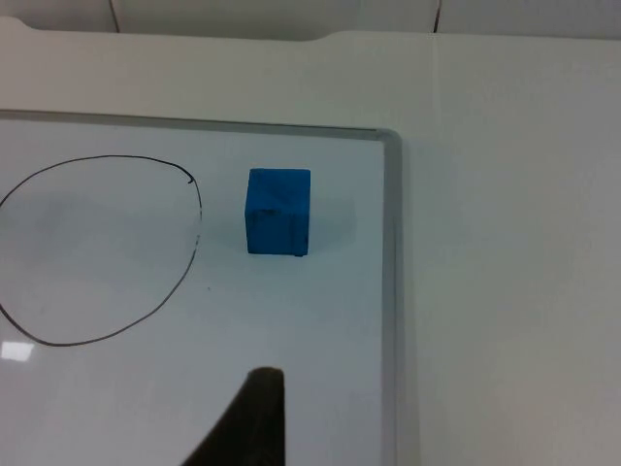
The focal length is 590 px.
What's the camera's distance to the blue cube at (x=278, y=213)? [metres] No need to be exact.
0.45 metres

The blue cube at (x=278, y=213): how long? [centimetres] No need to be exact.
7 centimetres

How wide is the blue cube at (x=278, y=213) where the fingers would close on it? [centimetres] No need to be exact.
5 centimetres

